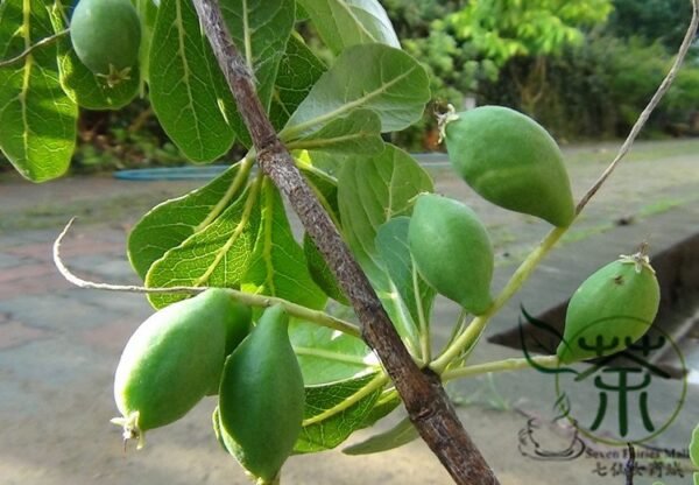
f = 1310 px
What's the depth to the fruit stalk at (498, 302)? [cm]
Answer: The fruit stalk at (498, 302) has a depth from the camera of 25.1 cm.
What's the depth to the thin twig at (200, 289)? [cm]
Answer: The thin twig at (200, 289) has a depth from the camera of 24.7 cm.
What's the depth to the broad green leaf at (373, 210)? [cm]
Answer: The broad green leaf at (373, 210) has a depth from the camera of 29.7 cm.
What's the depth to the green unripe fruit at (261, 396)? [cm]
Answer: The green unripe fruit at (261, 396) has a depth from the camera of 23.0 cm.
